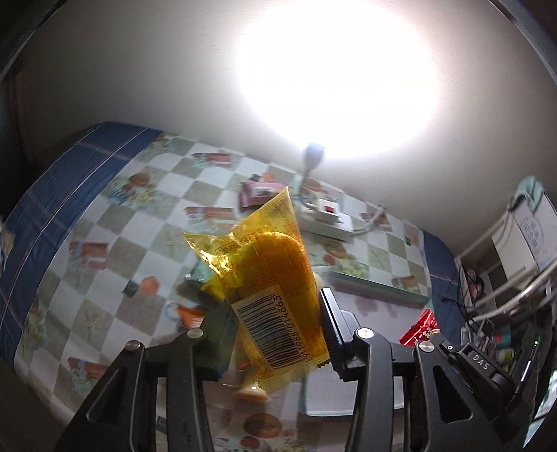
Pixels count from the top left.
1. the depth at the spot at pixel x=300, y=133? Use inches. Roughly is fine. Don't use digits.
Eighteen inches.
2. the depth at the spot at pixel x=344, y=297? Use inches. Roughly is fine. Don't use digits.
Fourteen inches.
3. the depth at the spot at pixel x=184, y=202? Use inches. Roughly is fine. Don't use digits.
Fifteen inches.
